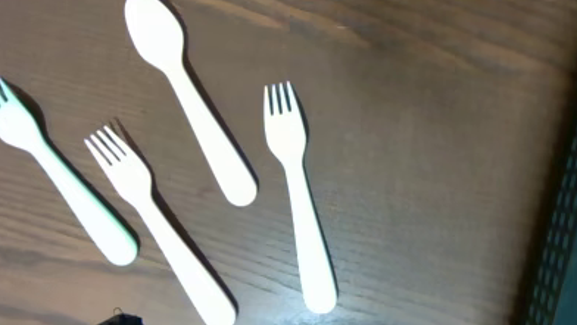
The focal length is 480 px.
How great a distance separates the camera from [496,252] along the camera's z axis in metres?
0.31

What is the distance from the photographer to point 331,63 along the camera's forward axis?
332 mm

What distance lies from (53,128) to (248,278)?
173 millimetres

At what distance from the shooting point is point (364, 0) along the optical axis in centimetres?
32.9

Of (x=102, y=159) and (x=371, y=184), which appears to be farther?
(x=102, y=159)

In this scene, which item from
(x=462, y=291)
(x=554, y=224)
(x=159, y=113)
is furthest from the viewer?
(x=159, y=113)

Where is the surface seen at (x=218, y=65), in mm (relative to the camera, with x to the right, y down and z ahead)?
(-47, -67, 345)

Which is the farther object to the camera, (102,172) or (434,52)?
(102,172)

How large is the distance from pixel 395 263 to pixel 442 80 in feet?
0.43

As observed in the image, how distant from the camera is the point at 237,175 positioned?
0.34 meters

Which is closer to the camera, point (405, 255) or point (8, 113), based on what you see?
point (405, 255)

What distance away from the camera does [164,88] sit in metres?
0.35

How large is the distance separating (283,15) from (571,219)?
0.754ft

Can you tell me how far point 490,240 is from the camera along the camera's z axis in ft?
1.02

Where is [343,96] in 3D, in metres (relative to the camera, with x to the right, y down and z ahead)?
(0.039, -0.046, 0.330)

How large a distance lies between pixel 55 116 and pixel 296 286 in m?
0.21

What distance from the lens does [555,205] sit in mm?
290

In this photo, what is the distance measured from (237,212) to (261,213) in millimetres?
16

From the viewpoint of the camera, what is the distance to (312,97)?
1.094 ft

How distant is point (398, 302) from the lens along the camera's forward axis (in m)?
0.32

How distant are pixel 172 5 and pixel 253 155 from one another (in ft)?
0.39

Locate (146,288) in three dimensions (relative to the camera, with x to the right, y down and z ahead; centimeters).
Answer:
(-9.7, 8.9, 35.1)

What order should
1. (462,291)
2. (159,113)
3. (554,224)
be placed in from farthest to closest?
(159,113)
(462,291)
(554,224)
